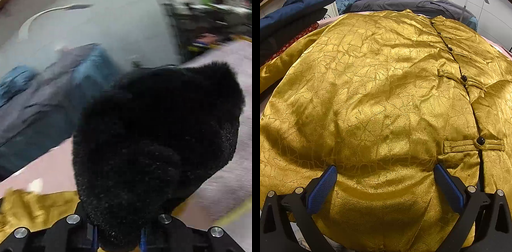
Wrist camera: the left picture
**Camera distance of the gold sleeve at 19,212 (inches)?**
14.3

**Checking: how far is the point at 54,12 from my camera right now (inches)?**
42.8

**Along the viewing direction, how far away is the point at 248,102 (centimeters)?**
28.6

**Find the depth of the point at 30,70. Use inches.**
55.8

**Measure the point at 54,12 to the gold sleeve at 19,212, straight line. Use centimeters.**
139.3

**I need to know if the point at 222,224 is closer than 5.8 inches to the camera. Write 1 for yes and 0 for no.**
0

